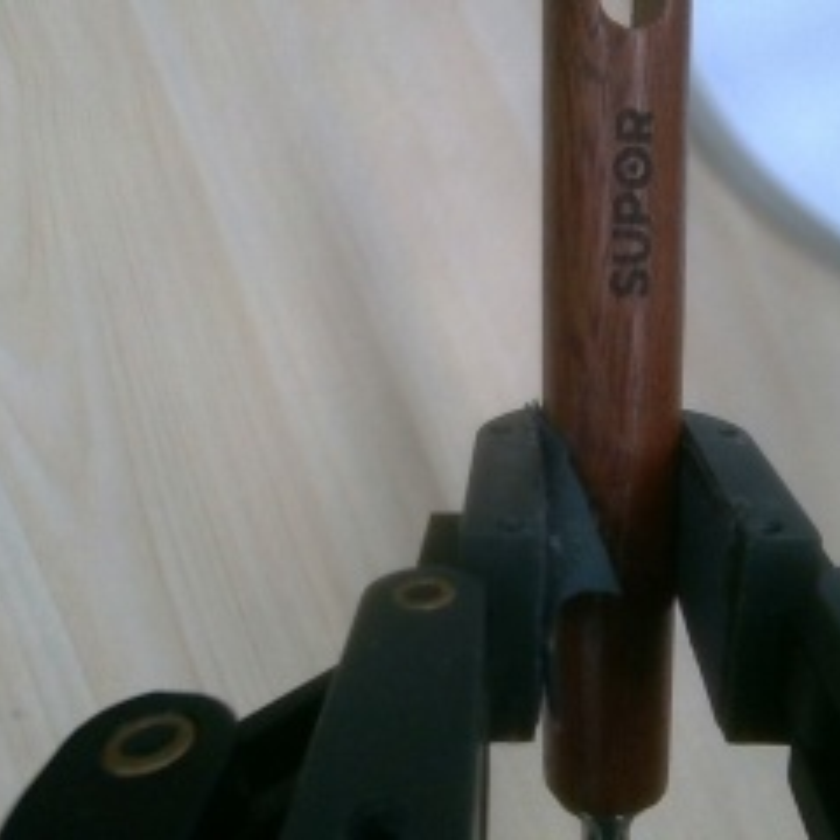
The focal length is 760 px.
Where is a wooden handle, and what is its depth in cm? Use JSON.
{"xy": [614, 64], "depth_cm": 8.7}
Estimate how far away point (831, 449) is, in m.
0.199
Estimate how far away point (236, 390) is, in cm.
17.9
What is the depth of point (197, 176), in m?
0.188
